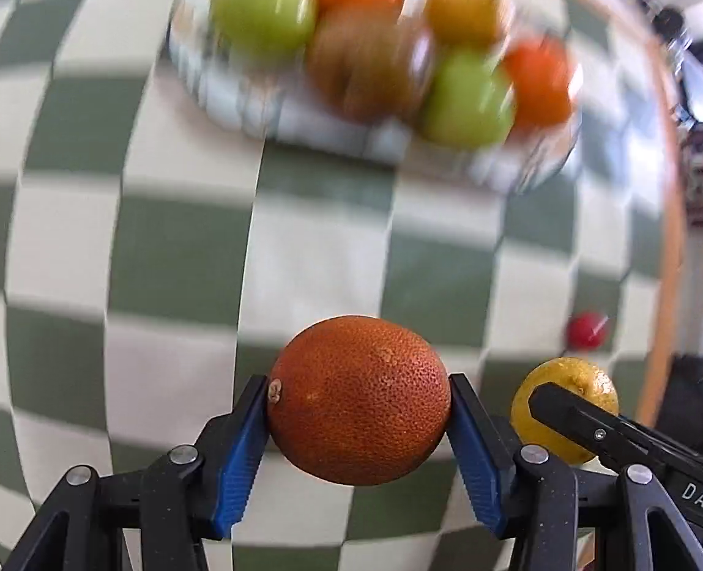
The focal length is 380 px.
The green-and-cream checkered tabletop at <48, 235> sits 16 centimetres from the camera.
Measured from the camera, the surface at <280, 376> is 10 centimetres away.
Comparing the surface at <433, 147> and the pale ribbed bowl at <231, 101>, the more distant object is the surface at <433, 147>.
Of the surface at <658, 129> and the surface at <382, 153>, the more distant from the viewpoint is the surface at <658, 129>.
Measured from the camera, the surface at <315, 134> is 20 centimetres away.
